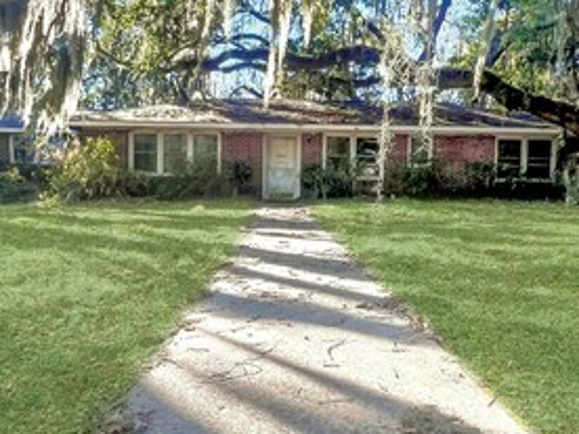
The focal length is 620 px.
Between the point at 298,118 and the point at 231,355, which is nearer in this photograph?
the point at 231,355

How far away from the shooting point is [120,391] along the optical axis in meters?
3.24

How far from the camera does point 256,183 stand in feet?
54.4

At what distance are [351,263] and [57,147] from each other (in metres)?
12.8

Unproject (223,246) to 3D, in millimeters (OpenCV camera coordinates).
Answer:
(-837, 357, 7859)

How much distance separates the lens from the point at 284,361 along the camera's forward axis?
378 cm

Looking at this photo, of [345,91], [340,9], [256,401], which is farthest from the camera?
[345,91]

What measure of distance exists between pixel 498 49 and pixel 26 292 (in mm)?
13960

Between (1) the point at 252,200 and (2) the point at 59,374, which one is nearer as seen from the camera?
(2) the point at 59,374

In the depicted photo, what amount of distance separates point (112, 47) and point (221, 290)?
38.1 feet

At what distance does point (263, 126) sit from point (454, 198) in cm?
516

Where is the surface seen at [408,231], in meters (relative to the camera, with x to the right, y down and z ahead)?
(1.77, 0.20, 9.30)

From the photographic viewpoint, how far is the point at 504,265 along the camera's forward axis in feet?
22.1

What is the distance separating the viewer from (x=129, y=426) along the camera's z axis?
283cm

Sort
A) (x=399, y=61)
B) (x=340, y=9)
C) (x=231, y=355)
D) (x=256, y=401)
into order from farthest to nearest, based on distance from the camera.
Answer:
(x=340, y=9), (x=399, y=61), (x=231, y=355), (x=256, y=401)

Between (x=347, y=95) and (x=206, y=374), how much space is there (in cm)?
1732

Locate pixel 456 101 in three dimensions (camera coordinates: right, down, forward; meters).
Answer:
(5.46, -3.81, 20.12)

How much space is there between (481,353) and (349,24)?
1394 centimetres

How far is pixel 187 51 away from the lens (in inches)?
593

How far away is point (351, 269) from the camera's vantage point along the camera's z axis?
6.59 metres

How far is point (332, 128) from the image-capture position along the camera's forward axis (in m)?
16.1

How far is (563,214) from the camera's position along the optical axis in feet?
38.3

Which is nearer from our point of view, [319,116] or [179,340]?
[179,340]
